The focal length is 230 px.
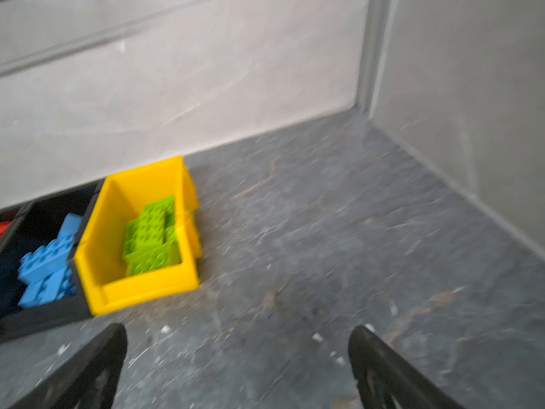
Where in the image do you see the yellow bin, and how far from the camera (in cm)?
(138, 286), 23.0 cm

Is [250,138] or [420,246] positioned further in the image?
[250,138]

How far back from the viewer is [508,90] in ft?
1.036

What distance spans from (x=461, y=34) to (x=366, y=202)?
23.7 cm

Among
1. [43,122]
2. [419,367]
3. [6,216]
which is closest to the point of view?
[419,367]

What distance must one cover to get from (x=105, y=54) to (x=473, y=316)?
597 mm

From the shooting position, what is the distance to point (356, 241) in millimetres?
296

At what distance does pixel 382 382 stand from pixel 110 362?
9.4 centimetres

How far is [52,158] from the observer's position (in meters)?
0.432

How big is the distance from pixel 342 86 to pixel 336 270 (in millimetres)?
406

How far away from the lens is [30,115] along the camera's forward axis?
376 millimetres

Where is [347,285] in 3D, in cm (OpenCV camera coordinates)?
(7.8, 8.2, 26.1)

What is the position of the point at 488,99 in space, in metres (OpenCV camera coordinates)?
(0.269, -0.125, 0.336)

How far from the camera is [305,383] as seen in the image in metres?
0.205

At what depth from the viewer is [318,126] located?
18.97 inches

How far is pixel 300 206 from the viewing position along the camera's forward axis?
344 mm

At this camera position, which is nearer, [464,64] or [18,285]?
[18,285]

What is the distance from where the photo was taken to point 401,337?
0.739 feet
